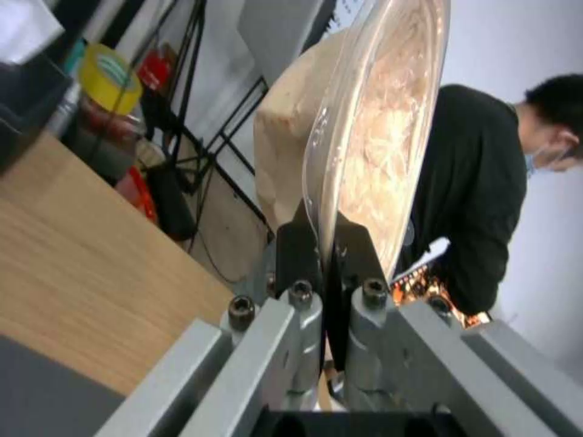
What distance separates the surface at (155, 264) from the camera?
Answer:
That's 460mm.
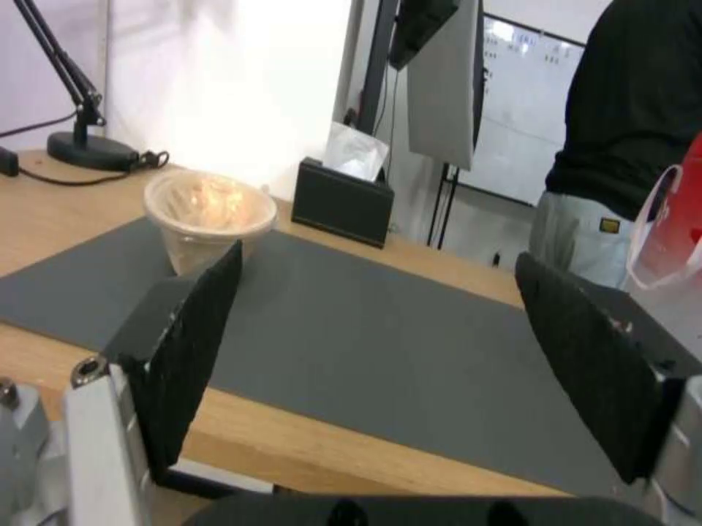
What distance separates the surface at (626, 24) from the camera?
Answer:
That's 1011mm.
